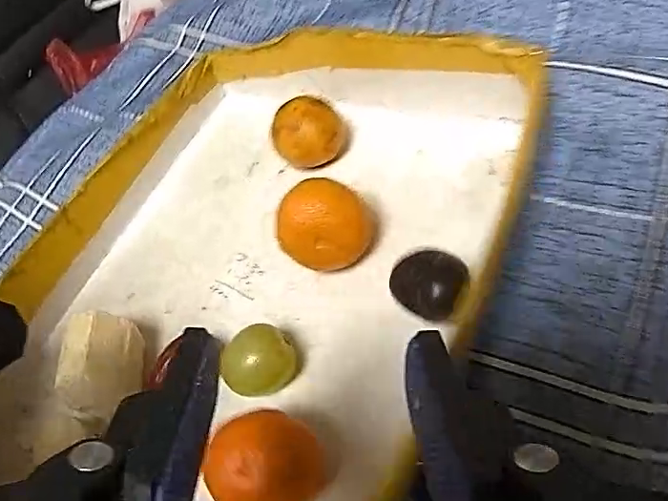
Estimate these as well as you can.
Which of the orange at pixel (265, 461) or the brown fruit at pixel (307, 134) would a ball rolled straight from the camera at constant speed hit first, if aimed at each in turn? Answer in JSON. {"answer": "the orange"}
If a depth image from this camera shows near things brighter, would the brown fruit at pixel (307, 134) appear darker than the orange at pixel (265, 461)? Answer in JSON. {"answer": "yes"}
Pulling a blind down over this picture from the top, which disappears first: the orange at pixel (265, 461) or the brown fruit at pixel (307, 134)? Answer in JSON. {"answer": "the brown fruit"}
